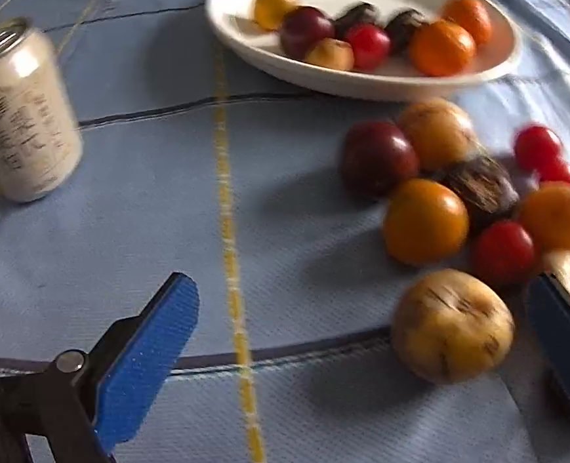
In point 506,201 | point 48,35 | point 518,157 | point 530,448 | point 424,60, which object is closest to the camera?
point 530,448

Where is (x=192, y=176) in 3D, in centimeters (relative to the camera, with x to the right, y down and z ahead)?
(-5.1, -2.9, 21.7)

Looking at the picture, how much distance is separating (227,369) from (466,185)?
0.139 meters

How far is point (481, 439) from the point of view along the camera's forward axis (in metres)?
0.131

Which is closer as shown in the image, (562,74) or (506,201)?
(506,201)

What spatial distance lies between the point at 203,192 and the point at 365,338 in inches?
4.34

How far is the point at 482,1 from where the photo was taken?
0.300 m

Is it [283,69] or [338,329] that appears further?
[283,69]

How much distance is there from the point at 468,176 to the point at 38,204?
0.785ft

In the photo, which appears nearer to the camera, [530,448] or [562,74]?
[530,448]

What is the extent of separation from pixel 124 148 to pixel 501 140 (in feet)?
0.795

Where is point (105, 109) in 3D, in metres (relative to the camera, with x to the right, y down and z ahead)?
(-0.128, -0.078, 0.253)

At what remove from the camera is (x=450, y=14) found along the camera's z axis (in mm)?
257

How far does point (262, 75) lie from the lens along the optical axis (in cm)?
26.8

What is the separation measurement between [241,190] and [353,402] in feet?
0.390

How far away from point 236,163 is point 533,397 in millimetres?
189

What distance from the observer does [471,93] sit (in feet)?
0.864

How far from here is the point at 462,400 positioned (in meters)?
0.143

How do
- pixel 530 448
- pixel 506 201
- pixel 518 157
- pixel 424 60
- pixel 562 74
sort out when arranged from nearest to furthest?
pixel 530 448
pixel 506 201
pixel 518 157
pixel 424 60
pixel 562 74

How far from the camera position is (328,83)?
220 millimetres

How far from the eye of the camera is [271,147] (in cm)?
22.8

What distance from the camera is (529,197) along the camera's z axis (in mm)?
168

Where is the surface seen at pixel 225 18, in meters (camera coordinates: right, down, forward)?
(-0.051, -0.160, 0.278)
